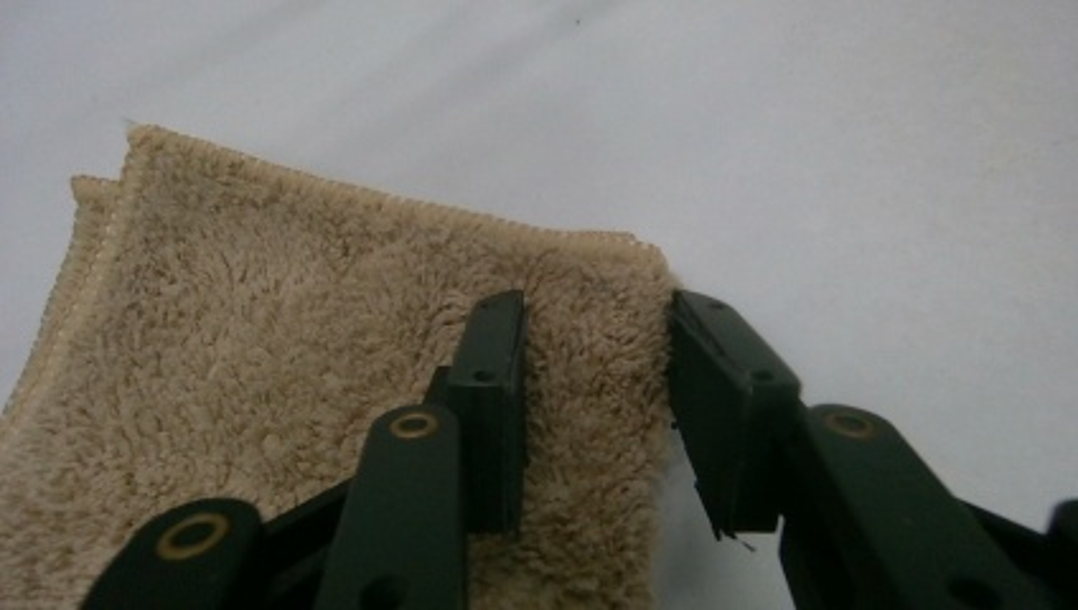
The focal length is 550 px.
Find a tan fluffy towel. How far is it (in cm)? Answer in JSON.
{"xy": [268, 291], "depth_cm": 9.9}
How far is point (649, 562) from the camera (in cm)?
8.3
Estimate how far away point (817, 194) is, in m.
0.134
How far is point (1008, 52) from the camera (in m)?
0.148
